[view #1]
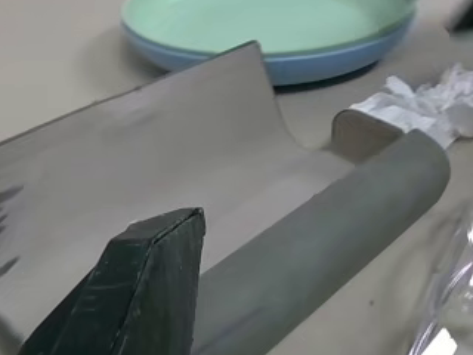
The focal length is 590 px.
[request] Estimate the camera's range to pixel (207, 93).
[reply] around 24.8 cm
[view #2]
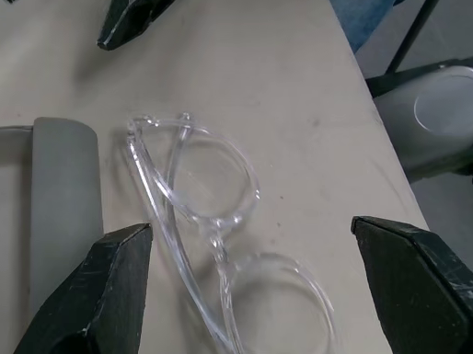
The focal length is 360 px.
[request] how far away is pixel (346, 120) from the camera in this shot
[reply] around 16.8 cm
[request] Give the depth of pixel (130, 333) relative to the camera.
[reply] around 7.6 cm
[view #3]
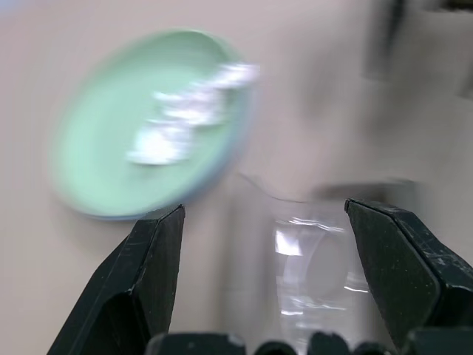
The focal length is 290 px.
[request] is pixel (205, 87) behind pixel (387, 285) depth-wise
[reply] yes
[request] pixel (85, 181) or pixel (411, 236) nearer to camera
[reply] pixel (411, 236)
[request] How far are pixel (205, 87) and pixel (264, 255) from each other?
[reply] around 15.1 cm
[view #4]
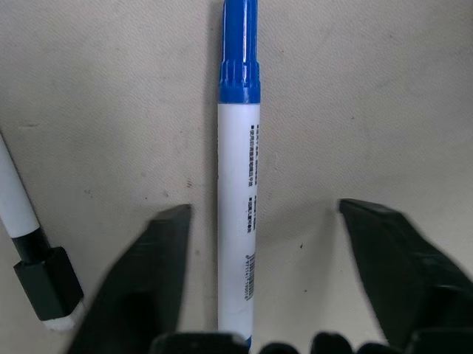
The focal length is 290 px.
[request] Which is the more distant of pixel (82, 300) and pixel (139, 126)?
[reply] pixel (82, 300)
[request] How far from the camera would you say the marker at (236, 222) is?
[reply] around 10.0 cm
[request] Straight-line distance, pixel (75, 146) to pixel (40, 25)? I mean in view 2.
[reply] around 7.8 cm
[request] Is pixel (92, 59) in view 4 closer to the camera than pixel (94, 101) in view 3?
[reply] yes
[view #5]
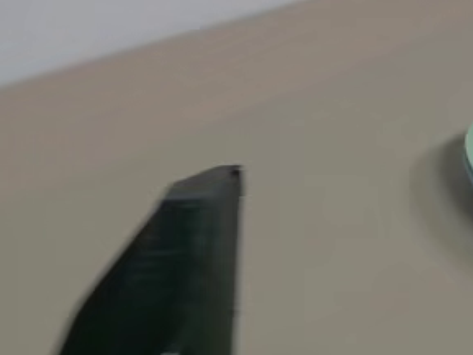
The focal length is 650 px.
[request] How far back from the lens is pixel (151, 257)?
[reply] around 7.3 cm
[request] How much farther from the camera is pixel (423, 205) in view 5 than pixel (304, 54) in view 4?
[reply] 28.9 cm
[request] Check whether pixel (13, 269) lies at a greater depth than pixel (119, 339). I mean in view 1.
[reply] yes
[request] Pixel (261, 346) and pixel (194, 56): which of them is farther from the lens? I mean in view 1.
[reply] pixel (194, 56)
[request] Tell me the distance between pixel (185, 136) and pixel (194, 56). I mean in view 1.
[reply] around 8.3 cm
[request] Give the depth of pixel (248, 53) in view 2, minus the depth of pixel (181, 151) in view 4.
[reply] 7.6 cm
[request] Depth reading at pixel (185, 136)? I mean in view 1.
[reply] around 24.3 cm
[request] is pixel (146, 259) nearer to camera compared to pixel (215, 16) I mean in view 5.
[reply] yes
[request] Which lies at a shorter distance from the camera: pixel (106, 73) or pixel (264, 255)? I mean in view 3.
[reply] pixel (264, 255)
